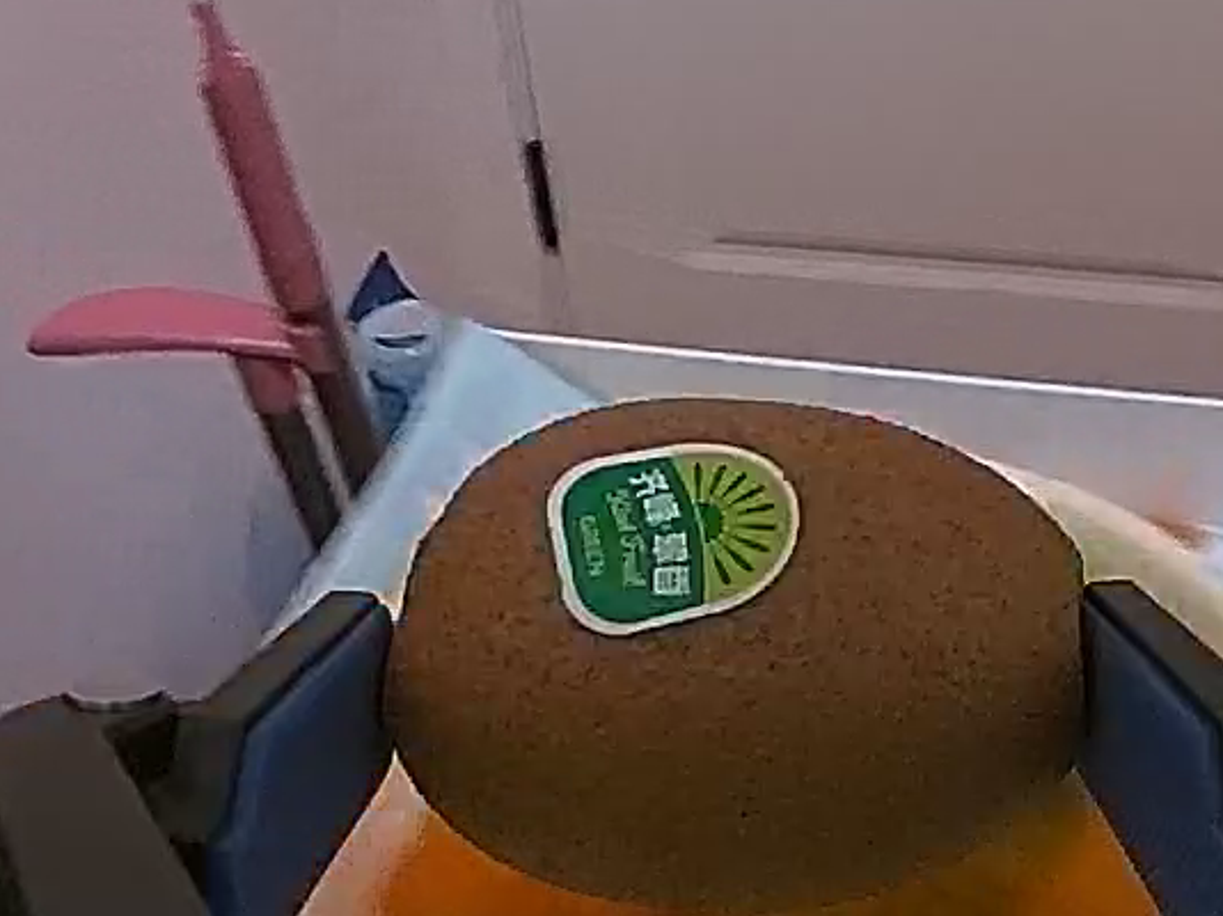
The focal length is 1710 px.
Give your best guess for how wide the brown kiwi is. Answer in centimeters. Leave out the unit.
5.7
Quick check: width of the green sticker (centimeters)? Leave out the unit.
2.0
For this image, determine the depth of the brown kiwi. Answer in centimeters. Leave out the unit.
12.8
